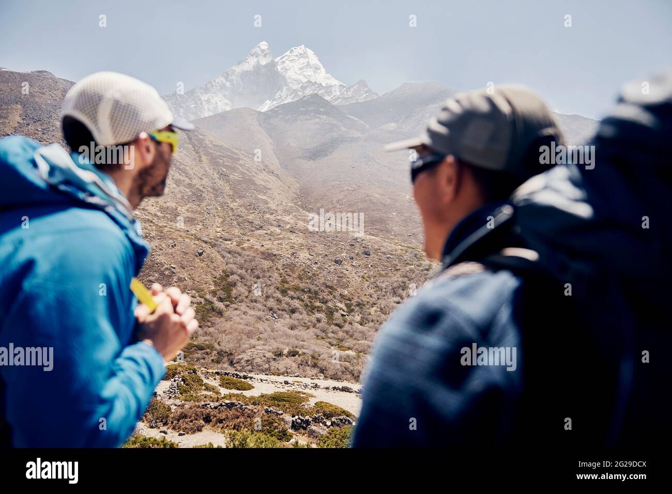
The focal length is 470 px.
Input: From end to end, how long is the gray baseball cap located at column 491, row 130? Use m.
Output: 0.265 m.
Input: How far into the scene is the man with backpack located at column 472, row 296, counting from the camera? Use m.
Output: 0.581 m.
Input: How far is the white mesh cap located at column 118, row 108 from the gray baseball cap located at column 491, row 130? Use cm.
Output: 69.6 cm.
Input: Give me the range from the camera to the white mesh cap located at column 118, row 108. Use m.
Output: 0.907 m.
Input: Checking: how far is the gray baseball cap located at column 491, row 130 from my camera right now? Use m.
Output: 0.694 m.
